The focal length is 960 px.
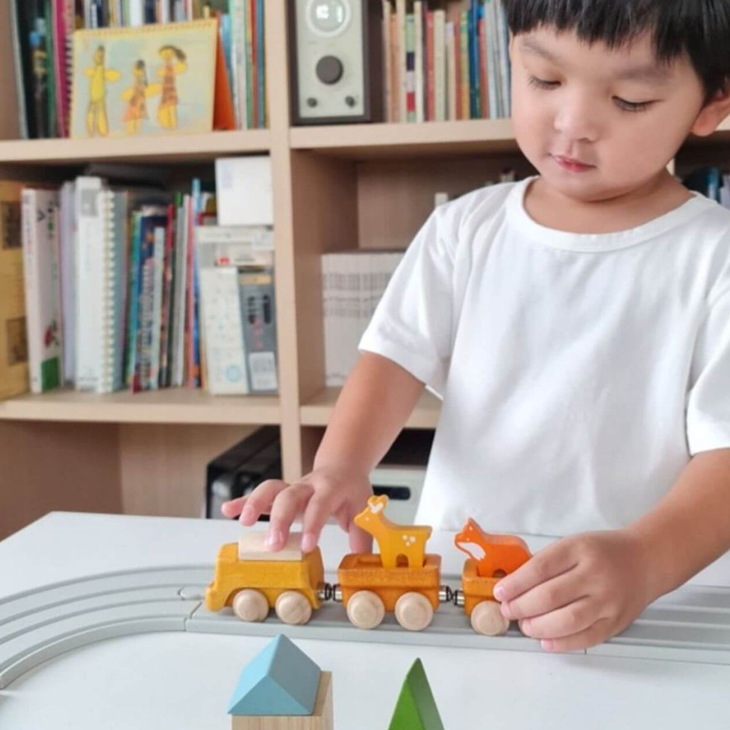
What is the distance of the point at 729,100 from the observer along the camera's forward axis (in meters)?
0.73

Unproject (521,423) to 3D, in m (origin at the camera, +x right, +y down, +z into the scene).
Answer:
(0.13, 0.05, 0.80)

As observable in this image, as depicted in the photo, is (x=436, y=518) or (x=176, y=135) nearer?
(x=436, y=518)

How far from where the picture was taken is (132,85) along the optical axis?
131 cm

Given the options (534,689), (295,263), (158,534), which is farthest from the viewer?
(295,263)

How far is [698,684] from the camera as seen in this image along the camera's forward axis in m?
0.47

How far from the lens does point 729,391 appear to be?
70 cm

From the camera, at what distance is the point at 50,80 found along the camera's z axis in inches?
54.5

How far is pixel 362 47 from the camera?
121 centimetres

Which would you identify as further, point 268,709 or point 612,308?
point 612,308

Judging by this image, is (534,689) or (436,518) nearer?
(534,689)

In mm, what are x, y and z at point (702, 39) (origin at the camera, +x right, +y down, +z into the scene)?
(229, -221, 645)

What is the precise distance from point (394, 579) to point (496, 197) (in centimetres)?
44

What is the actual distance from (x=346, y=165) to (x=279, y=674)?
3.86ft

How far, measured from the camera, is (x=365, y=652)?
51 centimetres

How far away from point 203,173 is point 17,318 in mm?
394

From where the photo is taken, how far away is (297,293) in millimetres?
1234

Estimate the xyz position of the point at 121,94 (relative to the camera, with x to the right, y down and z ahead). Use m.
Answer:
(-0.33, -0.37, 1.32)

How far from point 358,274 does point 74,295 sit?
427 millimetres

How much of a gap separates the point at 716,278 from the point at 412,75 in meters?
0.66

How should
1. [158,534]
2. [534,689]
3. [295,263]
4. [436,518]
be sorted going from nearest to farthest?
[534,689]
[158,534]
[436,518]
[295,263]

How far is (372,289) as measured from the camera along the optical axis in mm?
1317

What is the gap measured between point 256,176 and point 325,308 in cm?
21
